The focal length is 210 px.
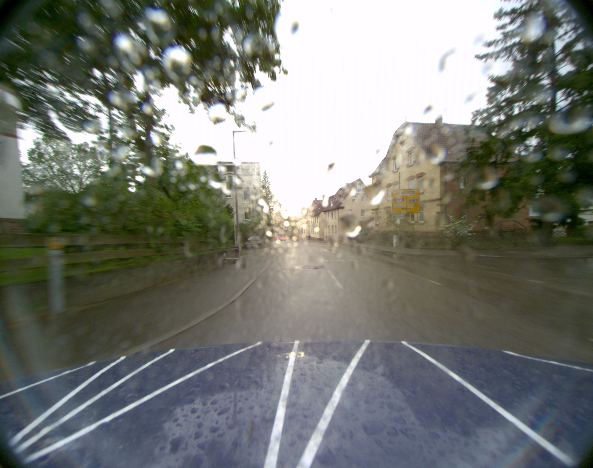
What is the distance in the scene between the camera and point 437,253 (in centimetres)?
1324

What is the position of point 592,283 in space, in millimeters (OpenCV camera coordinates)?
(8172, 1307, 5763)

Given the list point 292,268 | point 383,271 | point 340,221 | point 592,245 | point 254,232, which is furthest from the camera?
point 340,221

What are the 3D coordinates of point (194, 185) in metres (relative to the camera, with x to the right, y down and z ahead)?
(-5.48, -2.68, 11.03)

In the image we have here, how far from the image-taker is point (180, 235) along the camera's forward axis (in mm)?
7513

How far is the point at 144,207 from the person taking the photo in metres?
6.12

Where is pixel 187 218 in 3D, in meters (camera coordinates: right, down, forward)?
(-4.76, -0.75, 8.96)

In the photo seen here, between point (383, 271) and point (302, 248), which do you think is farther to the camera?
point (302, 248)

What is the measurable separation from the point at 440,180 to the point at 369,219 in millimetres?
24074

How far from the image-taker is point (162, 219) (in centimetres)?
687

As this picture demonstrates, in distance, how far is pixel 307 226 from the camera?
71339 millimetres

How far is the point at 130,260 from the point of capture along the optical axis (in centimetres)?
575

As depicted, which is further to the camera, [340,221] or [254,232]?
[340,221]

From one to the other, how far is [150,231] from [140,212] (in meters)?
0.64

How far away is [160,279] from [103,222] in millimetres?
2057

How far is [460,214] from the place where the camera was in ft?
61.6

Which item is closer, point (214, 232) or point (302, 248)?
point (214, 232)

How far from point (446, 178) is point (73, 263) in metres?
23.3

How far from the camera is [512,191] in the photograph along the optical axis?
11.7 metres

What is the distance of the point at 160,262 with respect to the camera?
682 centimetres

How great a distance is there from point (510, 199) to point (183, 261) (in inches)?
647

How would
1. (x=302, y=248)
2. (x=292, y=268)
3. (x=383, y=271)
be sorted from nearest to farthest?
(x=383, y=271) → (x=292, y=268) → (x=302, y=248)

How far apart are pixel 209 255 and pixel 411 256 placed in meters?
12.4
